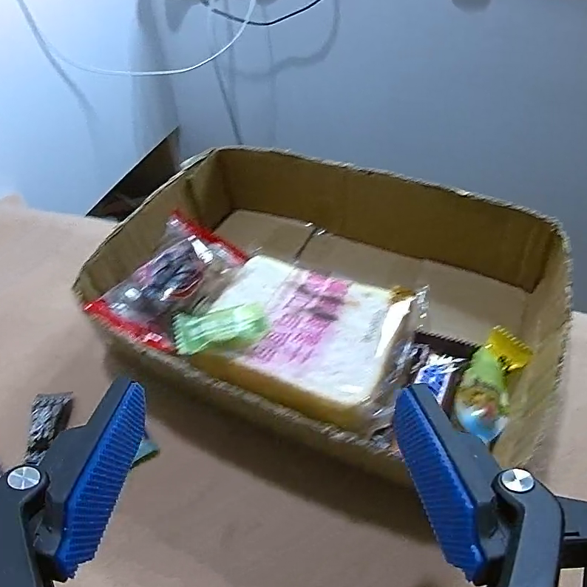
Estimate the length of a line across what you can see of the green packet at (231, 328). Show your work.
Real size ≈ 5.0 cm
Opposite edges: (173, 339), (268, 322)
Size in pixels = sqrt((268 - 173)^2 + (339 - 322)^2) = 97 px
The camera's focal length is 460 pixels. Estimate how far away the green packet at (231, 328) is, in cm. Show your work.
Distance = focal length * real size / size in pixels = 460 * 5.0 / 97 = 23.7 cm
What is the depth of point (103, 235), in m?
0.390
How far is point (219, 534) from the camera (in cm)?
20.3
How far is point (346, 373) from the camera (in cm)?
21.5
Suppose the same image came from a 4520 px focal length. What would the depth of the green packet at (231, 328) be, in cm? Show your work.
Distance = focal length * real size / size in pixels = 4520 * 5.0 / 97 = 233.0 cm
